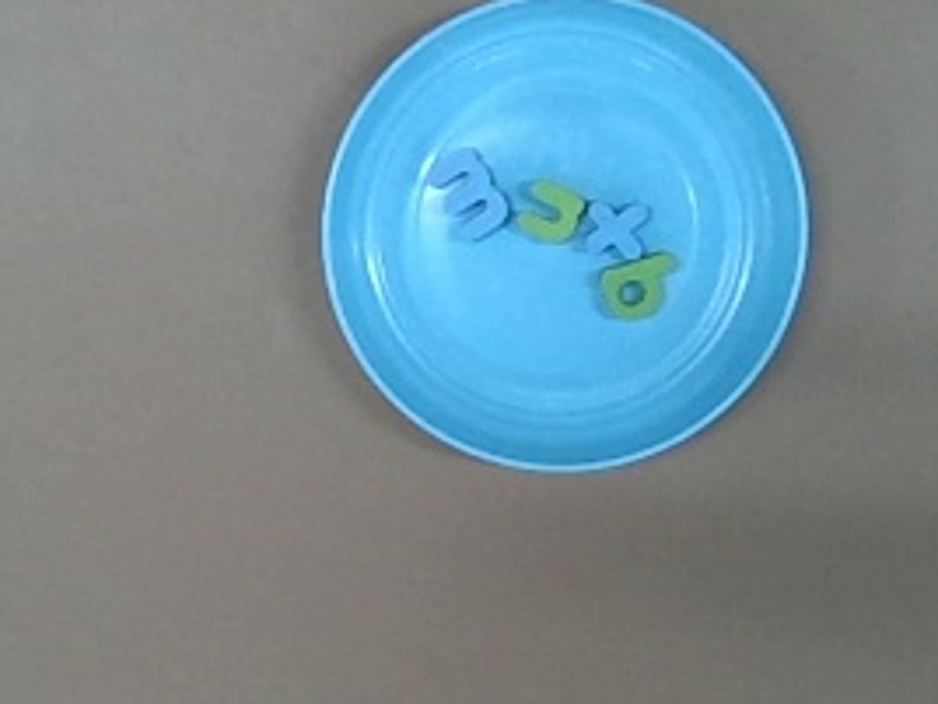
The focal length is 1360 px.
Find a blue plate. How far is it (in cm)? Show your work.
Pixel: (568, 225)
Edges: (394, 401), (736, 60)
Apparent size = √((736 - 394)² + (401 - 60)²) = 483 px
True size ≈ 19.9 cm
Depth = focal length · true size / apparent size = 1360 · 19.9 / 483 = 56.0 cm
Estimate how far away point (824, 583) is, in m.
0.594
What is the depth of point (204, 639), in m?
0.620
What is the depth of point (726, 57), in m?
0.545
